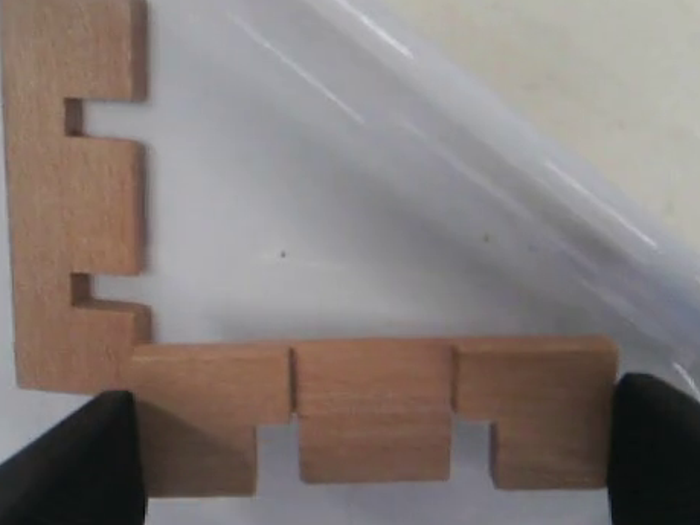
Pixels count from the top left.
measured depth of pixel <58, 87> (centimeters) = 13.7
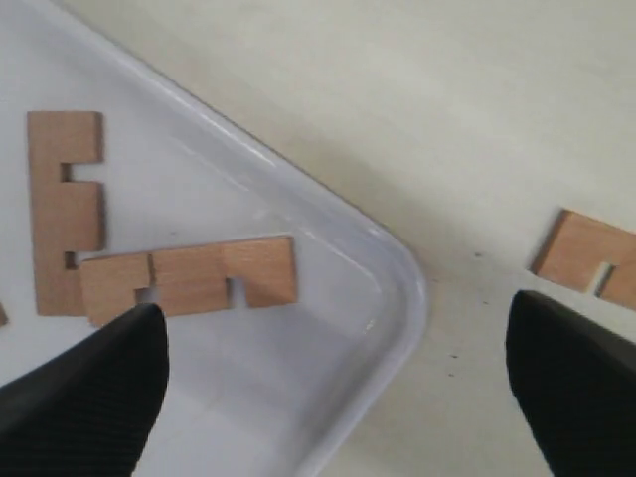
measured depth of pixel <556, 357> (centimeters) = 9.8
